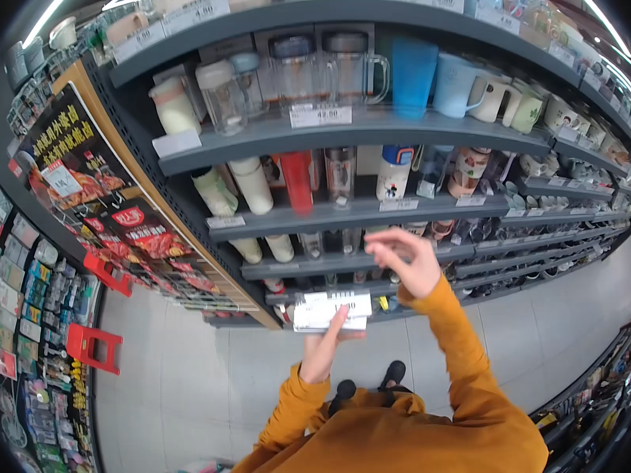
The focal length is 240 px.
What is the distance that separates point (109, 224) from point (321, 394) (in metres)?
0.577

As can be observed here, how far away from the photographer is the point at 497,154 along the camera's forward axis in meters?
0.498

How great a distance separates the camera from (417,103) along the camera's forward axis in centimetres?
35.3

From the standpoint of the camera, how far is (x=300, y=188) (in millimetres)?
551

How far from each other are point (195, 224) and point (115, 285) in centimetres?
193.3

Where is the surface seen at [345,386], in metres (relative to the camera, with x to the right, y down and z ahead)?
(0.186, 0.916, 1.268)

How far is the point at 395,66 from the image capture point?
31.5cm

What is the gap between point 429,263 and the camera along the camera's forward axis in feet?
0.967

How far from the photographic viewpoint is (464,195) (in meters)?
0.553

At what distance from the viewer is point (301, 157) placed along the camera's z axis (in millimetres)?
488

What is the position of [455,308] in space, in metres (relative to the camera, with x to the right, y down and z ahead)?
(0.198, 0.101, 0.290)

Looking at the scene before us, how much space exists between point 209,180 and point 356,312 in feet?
1.371

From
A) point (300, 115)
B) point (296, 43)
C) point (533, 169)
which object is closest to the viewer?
point (296, 43)

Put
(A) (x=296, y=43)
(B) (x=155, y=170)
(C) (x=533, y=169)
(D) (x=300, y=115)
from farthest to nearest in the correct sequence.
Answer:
(C) (x=533, y=169)
(B) (x=155, y=170)
(D) (x=300, y=115)
(A) (x=296, y=43)

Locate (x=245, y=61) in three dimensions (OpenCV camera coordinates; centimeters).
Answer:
(-12.2, -30.5, 32.7)

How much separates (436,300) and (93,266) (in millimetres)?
2281

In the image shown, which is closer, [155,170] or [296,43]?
[296,43]

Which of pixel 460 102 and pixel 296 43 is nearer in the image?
pixel 296 43

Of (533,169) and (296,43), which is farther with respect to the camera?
(533,169)

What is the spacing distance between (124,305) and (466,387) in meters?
2.553

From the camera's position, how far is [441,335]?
1.100 feet

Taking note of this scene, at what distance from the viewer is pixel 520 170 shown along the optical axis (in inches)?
20.34

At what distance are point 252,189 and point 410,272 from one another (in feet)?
1.319
